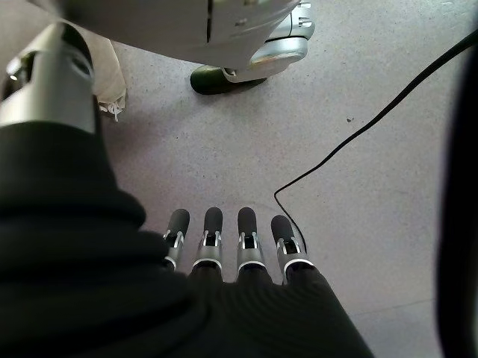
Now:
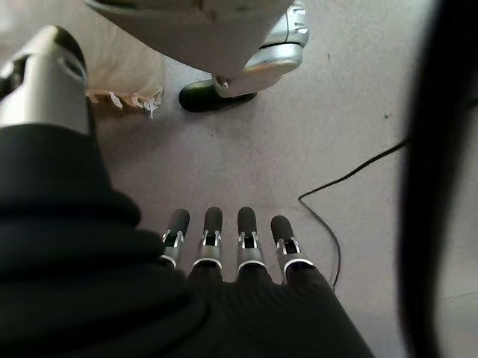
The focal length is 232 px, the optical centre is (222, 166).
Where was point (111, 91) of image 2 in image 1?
hidden
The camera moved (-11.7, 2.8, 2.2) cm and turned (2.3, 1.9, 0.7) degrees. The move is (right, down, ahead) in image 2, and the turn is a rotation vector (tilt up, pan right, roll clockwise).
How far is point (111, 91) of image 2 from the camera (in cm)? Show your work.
Same point in image 1: hidden, so can't triangulate
Depth ≈ 44.6 cm
